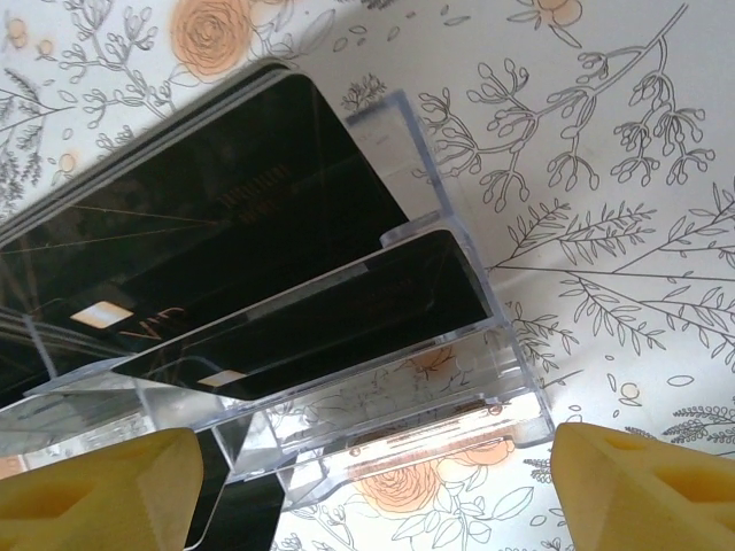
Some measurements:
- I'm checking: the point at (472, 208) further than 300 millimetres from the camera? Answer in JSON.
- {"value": false}
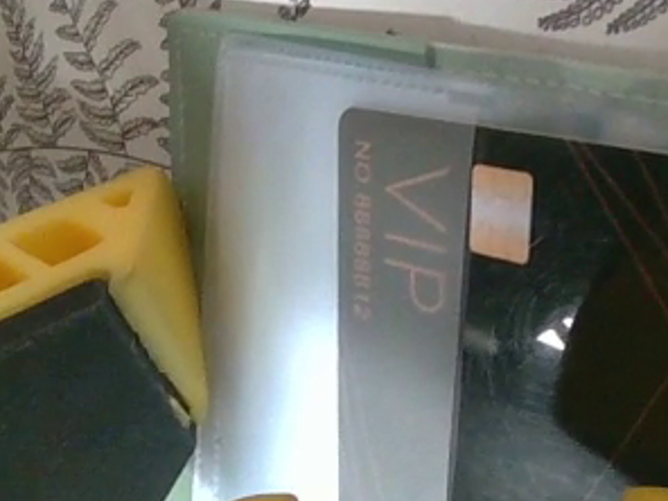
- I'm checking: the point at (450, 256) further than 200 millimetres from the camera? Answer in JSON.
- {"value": false}
